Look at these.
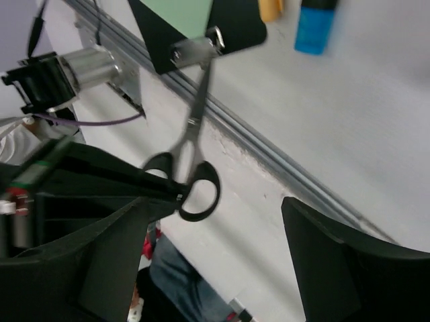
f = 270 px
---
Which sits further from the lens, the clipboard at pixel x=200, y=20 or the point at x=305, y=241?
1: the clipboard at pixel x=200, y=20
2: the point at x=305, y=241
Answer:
1
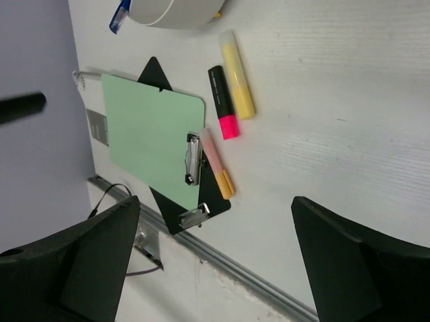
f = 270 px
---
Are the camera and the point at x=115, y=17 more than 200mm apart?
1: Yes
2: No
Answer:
1
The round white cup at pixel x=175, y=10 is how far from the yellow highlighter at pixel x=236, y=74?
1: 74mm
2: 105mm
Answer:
2
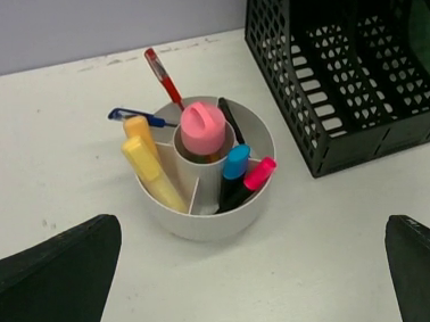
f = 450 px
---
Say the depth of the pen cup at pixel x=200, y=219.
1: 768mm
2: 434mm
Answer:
2
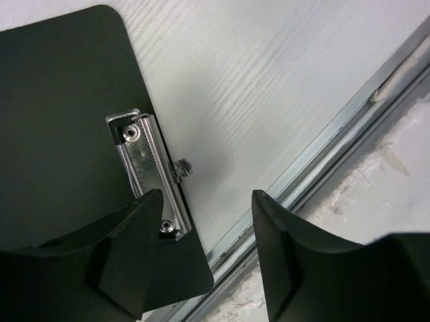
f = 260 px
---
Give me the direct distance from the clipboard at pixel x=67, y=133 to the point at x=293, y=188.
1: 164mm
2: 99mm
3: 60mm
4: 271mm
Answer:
1
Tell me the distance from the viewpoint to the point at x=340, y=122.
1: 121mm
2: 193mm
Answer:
2
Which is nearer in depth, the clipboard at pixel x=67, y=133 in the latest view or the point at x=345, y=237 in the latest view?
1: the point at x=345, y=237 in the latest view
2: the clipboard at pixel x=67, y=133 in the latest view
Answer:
2
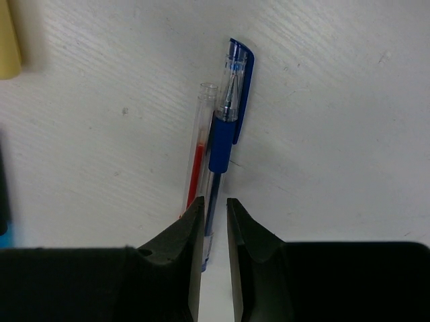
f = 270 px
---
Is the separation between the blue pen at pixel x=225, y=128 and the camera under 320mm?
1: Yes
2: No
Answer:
1
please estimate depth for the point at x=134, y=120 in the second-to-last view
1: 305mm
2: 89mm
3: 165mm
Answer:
3
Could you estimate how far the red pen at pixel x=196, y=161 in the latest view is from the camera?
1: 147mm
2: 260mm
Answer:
1
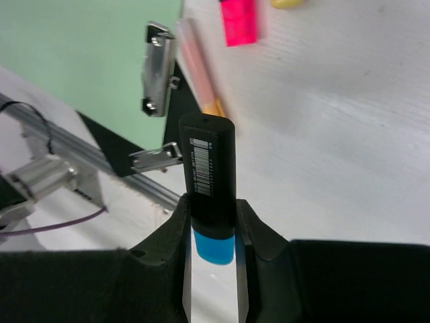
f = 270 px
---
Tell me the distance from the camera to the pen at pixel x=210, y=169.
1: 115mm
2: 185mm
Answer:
1
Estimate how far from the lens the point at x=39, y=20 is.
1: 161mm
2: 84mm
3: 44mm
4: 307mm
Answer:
4
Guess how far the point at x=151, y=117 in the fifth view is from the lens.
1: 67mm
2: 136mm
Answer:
2
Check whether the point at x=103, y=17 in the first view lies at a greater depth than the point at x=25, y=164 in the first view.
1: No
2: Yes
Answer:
2
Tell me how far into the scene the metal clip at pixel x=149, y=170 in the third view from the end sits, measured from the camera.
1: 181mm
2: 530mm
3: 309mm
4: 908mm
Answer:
1
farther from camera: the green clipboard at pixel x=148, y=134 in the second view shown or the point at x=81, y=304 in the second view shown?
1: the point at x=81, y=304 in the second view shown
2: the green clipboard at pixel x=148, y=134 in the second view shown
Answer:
2
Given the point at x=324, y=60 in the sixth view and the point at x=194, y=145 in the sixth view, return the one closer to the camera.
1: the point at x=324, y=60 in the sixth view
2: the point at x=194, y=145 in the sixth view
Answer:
2
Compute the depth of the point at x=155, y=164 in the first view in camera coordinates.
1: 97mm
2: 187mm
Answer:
2
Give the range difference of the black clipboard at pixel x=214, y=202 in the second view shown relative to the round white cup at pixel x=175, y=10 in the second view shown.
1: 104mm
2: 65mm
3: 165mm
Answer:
3
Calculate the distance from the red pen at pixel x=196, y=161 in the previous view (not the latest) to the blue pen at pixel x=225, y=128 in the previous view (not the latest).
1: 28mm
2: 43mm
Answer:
1
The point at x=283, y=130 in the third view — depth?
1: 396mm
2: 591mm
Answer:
2
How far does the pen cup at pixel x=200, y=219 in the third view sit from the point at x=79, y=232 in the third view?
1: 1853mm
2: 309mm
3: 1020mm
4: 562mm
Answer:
2
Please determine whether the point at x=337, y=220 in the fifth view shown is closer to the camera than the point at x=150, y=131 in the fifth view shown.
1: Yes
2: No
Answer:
2
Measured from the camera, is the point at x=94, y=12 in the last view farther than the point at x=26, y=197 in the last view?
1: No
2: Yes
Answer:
1
